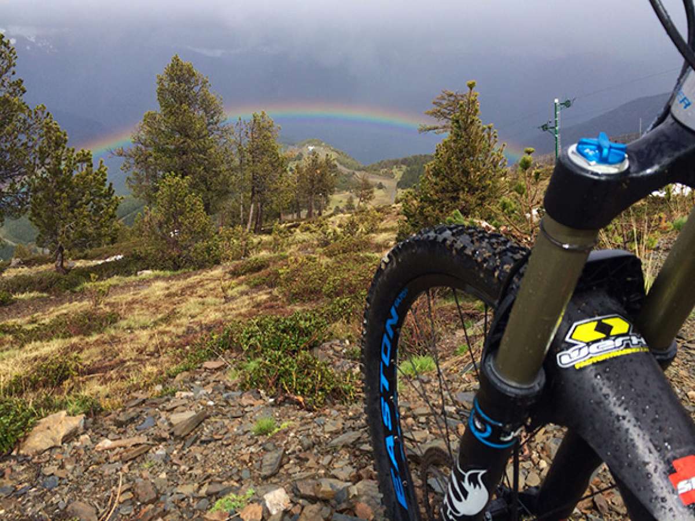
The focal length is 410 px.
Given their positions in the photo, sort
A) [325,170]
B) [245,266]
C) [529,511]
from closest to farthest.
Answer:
[529,511] → [245,266] → [325,170]

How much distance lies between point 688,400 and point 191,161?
31.4 m

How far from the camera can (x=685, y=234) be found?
104cm

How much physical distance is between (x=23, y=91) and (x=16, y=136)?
3.05 meters

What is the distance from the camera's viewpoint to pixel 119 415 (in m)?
4.42

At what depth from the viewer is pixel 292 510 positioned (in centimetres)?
261

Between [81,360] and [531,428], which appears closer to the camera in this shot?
[531,428]

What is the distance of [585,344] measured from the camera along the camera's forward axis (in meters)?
1.07

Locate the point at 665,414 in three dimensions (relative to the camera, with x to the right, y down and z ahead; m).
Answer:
(0.76, 0.37, 0.98)

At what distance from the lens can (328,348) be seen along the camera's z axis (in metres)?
5.68

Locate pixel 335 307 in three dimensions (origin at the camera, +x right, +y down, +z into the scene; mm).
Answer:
(-234, 876, 7656)

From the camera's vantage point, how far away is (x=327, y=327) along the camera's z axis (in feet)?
20.9

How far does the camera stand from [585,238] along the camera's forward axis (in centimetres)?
82

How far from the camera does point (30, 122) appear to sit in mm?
20844

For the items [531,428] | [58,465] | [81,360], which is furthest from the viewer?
[81,360]

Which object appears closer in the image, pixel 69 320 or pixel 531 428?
pixel 531 428

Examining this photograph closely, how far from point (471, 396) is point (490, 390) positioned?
2652 mm

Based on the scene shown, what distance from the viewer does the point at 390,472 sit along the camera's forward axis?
7.22ft

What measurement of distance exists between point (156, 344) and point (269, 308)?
8.30 ft

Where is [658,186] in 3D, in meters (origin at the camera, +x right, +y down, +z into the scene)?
(0.65, -0.16, 0.86)

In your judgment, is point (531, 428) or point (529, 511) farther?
point (529, 511)

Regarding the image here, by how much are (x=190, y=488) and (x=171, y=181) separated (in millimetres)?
19532

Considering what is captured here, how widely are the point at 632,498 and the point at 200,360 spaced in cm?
585
